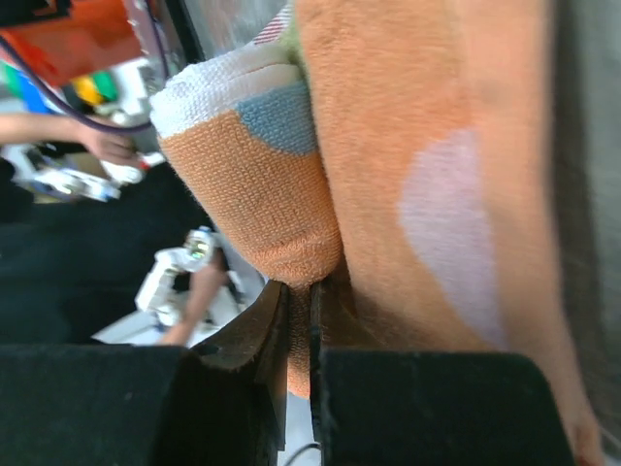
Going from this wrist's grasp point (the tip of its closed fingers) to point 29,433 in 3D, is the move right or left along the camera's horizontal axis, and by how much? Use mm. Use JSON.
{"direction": "left", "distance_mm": 17}

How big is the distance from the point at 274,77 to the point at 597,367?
97 millimetres

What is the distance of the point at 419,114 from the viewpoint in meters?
0.070

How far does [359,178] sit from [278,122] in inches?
1.13

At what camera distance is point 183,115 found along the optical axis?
104mm

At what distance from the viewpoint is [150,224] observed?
99.4 cm

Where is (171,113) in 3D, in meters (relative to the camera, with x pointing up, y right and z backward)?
(0.033, -0.041, -0.106)

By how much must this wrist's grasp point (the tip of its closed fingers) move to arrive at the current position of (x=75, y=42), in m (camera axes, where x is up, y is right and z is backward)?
(0.479, -0.588, -0.771)

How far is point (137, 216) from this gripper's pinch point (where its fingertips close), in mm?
954

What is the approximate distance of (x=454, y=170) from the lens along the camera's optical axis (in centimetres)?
6.8

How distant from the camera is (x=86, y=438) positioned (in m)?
0.029

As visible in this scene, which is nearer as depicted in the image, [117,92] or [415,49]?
[415,49]

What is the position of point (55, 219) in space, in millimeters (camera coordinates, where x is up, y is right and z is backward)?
(27, -633, -912)

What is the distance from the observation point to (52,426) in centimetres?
3.0

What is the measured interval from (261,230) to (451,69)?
0.242ft

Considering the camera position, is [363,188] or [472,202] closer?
[472,202]

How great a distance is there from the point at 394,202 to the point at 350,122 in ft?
0.069

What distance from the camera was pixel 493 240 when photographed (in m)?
0.067

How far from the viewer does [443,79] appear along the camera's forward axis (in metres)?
0.063

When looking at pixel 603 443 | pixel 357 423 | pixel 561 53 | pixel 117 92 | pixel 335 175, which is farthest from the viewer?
pixel 117 92

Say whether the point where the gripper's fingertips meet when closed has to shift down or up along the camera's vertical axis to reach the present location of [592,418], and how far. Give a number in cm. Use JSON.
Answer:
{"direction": "down", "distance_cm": 1.8}

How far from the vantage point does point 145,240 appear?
0.982 m

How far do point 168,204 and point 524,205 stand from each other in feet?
3.478

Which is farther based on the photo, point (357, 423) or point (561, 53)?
point (561, 53)

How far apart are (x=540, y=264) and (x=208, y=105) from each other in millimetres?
87

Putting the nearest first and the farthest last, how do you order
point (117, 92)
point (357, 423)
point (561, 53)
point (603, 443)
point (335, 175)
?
point (357, 423), point (561, 53), point (603, 443), point (335, 175), point (117, 92)

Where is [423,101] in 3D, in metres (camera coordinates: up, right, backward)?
(0.023, 0.019, -0.068)
